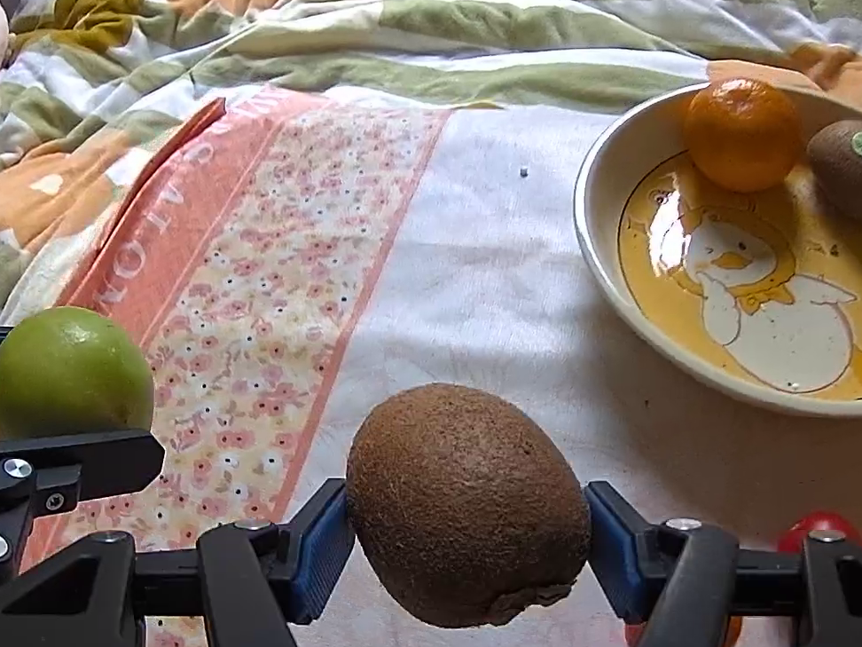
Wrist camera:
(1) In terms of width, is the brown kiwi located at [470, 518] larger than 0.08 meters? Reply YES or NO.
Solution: NO
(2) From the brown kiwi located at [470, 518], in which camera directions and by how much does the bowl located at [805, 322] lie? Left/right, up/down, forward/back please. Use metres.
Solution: right 0.15 meters, then up 0.04 meters, then forward 0.14 meters
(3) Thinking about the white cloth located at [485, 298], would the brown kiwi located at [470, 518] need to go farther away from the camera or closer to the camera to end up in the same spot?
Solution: farther
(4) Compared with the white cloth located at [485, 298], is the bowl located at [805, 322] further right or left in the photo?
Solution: right
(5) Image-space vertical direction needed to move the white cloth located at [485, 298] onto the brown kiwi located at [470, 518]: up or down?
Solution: down
